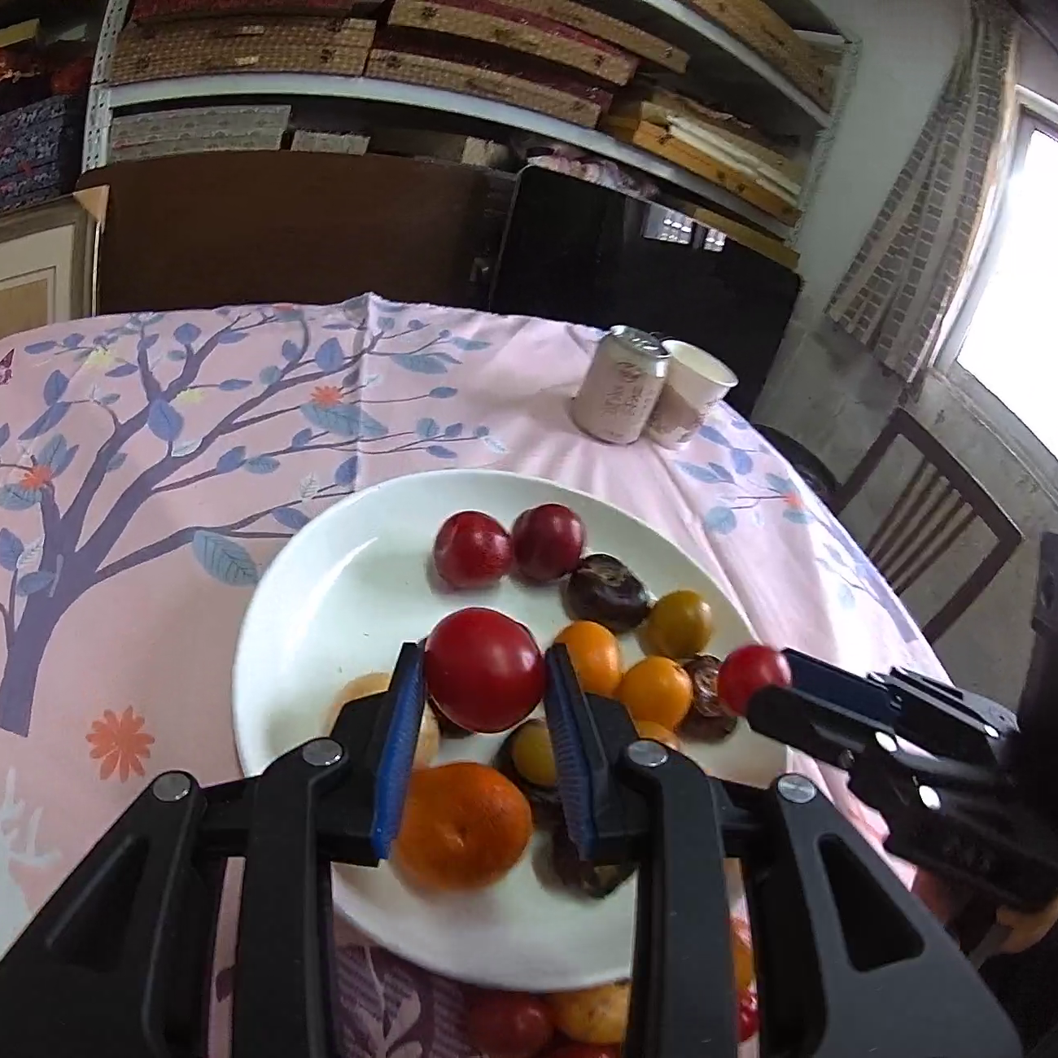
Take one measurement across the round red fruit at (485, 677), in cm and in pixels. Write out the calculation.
Real span ~ 3.1 cm
Edges: (485, 608), (485, 733)
Span in pixels = 733 - 608 = 125 px
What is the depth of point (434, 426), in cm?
36.5
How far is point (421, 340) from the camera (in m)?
0.459
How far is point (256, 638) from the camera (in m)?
0.175
